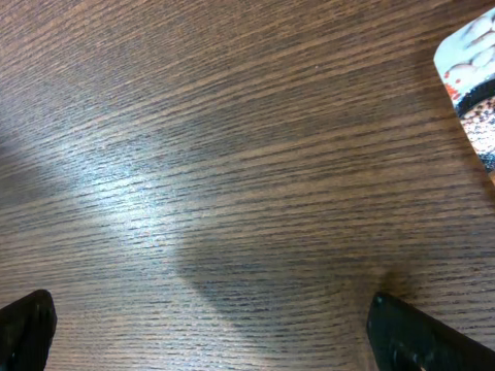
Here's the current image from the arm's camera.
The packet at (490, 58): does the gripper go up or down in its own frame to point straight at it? up
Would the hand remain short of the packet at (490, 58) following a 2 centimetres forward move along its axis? no
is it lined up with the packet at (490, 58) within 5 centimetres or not no
